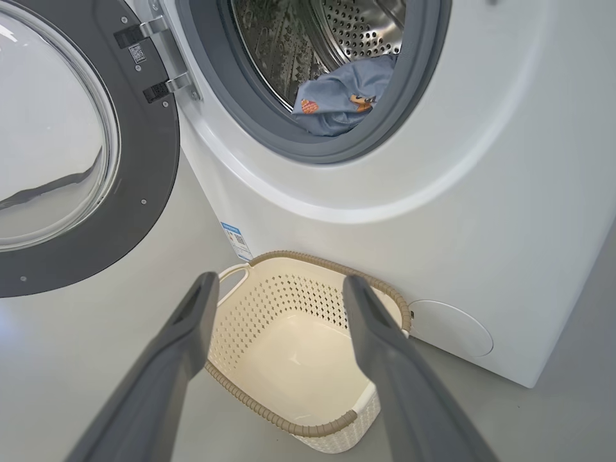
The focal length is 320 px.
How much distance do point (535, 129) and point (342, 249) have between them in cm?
26.9

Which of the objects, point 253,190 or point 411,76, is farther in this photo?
point 253,190

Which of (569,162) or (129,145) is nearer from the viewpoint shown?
(569,162)

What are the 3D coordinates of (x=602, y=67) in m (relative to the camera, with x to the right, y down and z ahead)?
(0.165, -0.092, 0.184)

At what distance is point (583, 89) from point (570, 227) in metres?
0.102

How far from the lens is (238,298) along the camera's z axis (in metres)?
0.527

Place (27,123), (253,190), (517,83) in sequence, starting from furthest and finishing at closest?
(253,190) → (27,123) → (517,83)

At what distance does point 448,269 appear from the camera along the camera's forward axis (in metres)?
0.353

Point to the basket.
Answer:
(278,420)

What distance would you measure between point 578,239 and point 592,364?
0.918 ft

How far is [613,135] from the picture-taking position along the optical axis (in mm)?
200

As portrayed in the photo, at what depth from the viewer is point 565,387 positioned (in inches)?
15.88

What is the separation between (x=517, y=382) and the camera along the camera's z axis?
399 mm

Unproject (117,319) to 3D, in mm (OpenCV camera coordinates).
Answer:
(-436, 205, 668)

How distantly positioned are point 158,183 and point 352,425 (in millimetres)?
424

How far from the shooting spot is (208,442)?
430mm

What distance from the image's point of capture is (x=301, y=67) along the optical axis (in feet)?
1.797

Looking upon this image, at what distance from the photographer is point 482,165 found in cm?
26.3
